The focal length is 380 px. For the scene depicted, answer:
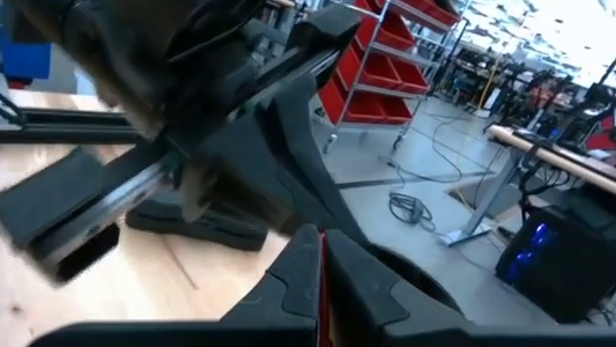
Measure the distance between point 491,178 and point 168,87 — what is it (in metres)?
4.084

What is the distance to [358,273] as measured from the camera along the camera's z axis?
0.077m

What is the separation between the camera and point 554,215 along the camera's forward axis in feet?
6.661

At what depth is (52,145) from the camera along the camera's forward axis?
471mm

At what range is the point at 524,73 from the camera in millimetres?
4745

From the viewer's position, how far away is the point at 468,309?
1834 millimetres

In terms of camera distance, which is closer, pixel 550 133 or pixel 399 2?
pixel 550 133

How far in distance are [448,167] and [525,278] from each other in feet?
5.868

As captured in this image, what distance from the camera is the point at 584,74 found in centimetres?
432.5

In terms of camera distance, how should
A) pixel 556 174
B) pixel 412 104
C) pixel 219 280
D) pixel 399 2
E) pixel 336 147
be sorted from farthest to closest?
pixel 412 104, pixel 336 147, pixel 399 2, pixel 556 174, pixel 219 280

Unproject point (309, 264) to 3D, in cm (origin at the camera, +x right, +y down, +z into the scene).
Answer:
(0.0, 1.9, 8.0)

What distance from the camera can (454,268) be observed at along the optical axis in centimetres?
214.3

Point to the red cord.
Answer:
(324, 296)

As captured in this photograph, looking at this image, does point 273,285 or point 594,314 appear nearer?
point 273,285

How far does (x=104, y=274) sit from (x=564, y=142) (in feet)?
8.790

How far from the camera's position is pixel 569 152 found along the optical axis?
2.102 metres

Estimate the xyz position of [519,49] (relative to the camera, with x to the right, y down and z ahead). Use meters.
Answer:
(2.566, -1.513, 4.708)

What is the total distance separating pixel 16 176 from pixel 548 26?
5.391m
